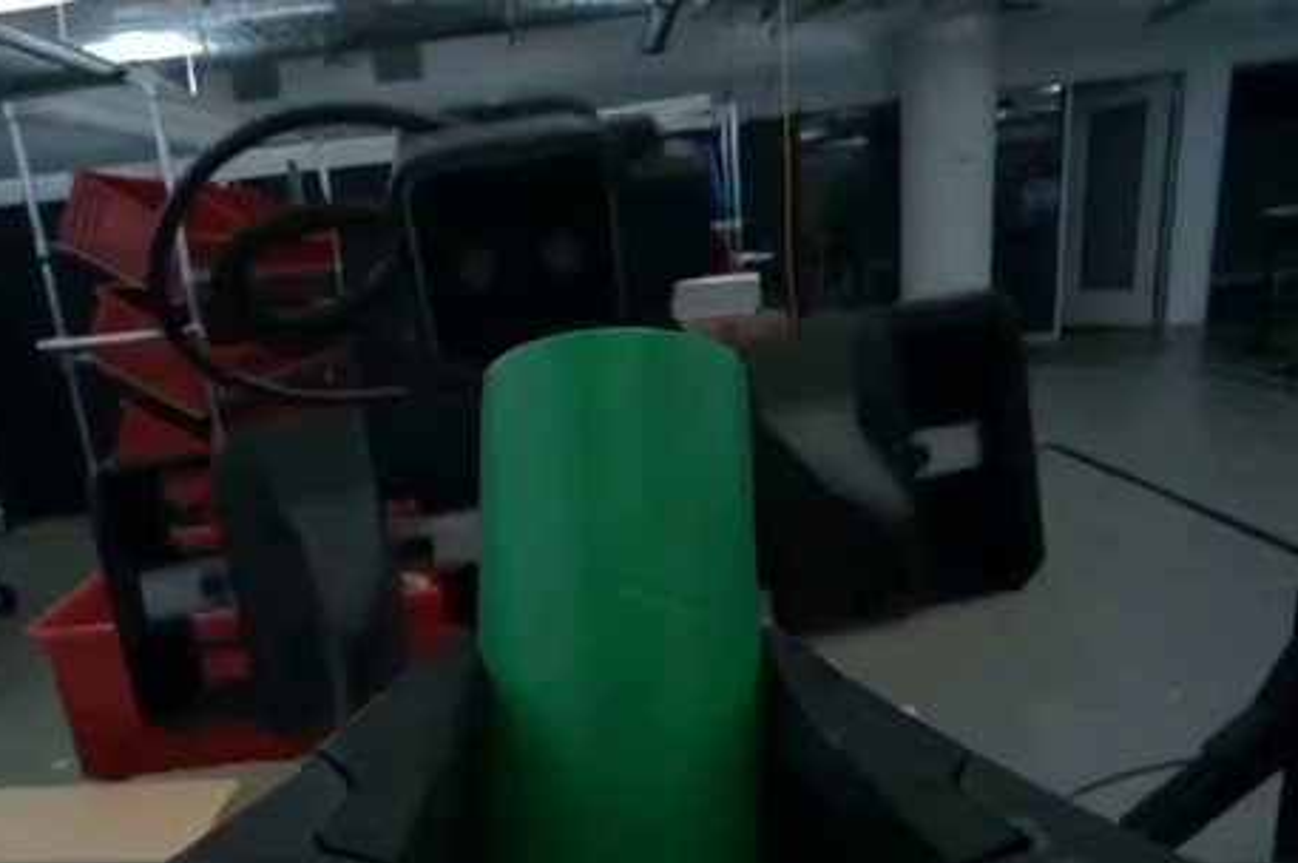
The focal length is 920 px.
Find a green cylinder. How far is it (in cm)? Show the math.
Position in the image: (620, 597)
Endpoints: (481, 645), (759, 645)
Apparent size = 759 - 481 = 278 px
Actual size ≈ 2.8 cm
Depth = focal length * actual size / apparent size = 920 * 2.8 / 278 = 9.3 cm
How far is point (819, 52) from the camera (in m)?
5.05
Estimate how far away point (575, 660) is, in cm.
8.9
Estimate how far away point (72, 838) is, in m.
0.87
